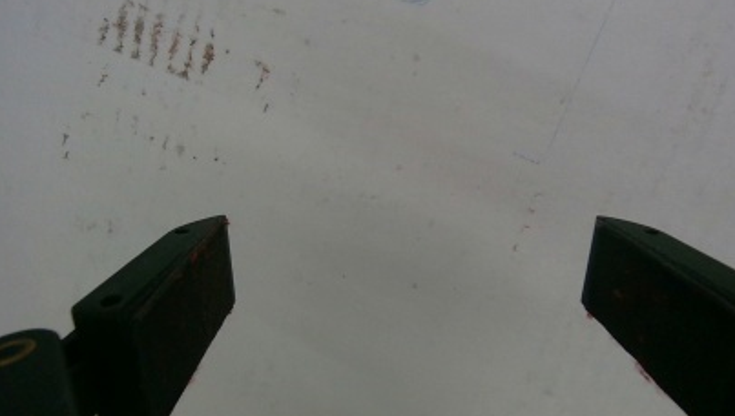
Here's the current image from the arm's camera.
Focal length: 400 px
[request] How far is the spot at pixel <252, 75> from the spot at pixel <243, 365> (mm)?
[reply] 182 millimeters
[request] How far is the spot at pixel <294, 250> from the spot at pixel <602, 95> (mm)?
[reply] 191 millimeters
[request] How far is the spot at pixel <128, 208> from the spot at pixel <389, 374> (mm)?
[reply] 196 millimeters
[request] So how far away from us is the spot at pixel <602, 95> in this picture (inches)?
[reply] 8.1 inches
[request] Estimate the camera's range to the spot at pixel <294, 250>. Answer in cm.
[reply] 24.1 centimeters
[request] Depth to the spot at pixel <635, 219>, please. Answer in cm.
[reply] 21.0 centimeters
